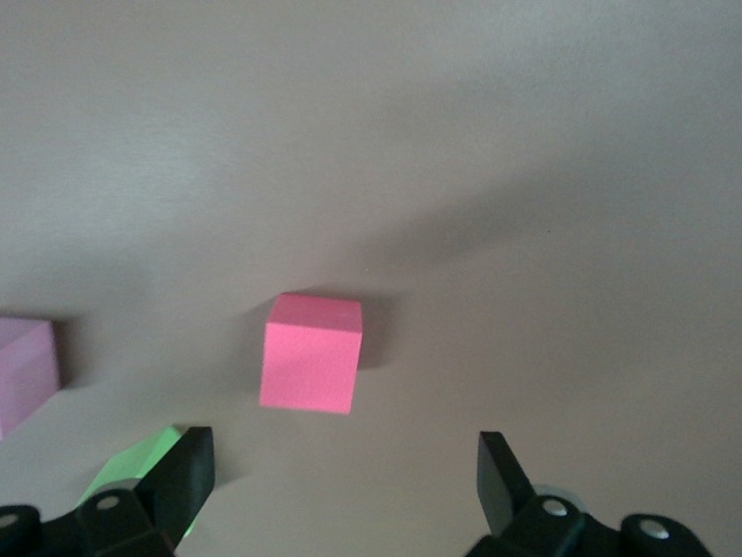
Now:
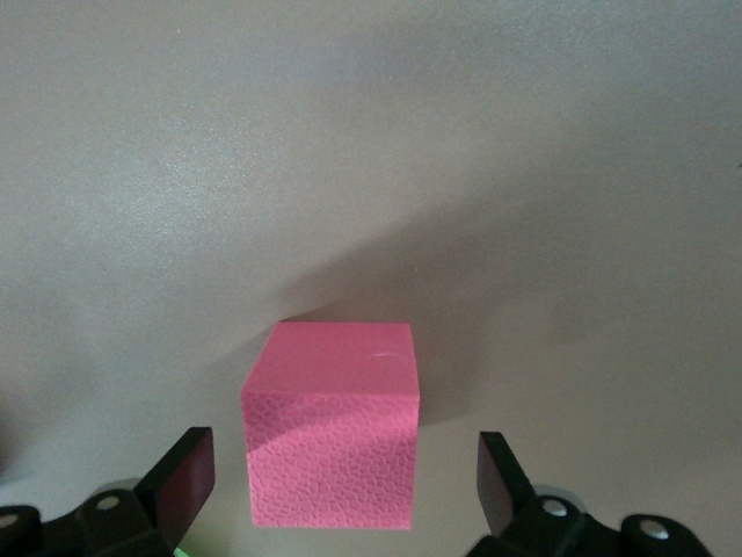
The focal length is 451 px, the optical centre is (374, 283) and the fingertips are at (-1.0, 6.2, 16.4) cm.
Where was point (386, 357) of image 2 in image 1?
[345, 317]
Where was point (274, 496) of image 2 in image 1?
[277, 384]
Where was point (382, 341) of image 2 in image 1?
[343, 309]
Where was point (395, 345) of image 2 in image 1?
[351, 311]
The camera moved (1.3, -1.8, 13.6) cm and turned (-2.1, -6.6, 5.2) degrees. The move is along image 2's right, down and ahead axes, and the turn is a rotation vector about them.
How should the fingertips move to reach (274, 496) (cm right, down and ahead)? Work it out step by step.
Match in image 1: (277, 384)
Lens distortion: small
Corrected for the turn = (277, 384) rotated by (2.1, 6.6, -5.2) degrees = (339, 371)
Parallax in y = 371 − 496 = -125 px
Pixels from centre = 371 − 283 = 88 px
Depth = (focal length × move down − pixels from centre × move ahead) / parallax = (451 × (-1.8) − 88 × 13.6) / (-125) = (-811.8 − 1196.8) / (-125) = -2008.6 / (-125) = 16.1 cm
Right of the camera = (x − centre x) × depth / focal length = (274 − 374) × 16.1 / 451 = -3.6 cm
Down from the camera = (y − centre y) × depth / focal length = (496 − 283) × 16.1 / 451 = 7.6 cm
Offset = (right, down, depth) − fingertips = (-3.6, 7.6, 16.1) − (-1.0, 6.2, 16.4) = (-2.6, 1.4, -0.3) cm
Is that point where the fingertips would close? maybe
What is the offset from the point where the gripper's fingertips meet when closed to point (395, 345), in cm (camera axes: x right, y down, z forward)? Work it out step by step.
Match in image 1: (351, 311)
Lens distortion: small
Corrected for the turn = (351, 311) rotated by (2.1, 6.6, -5.2) degrees = (405, 294)
Parallax in y = 294 − 345 = -51 px
Pixels from centre = 294 − 283 = 11 px
Depth = (focal length × move down − pixels from centre × move ahead) / parallax = (451 × (-1.8) − 11 × 13.6) / (-51) = (-811.8 − 149.6) / (-51) = -961.4 / (-51) = 18.9 cm
Right of the camera = (x − centre x) × depth / focal length = (395 − 374) × 18.9 / 451 = 0.9 cm
Down from the camera = (y − centre y) × depth / focal length = (345 − 283) × 18.9 / 451 = 2.6 cm
Offset = (right, down, depth) − fingertips = (0.9, 2.6, 18.9) − (-1.0, 6.2, 16.4) = (1.9, -3.6, 2.5) cm
Is that point where the fingertips would close? no
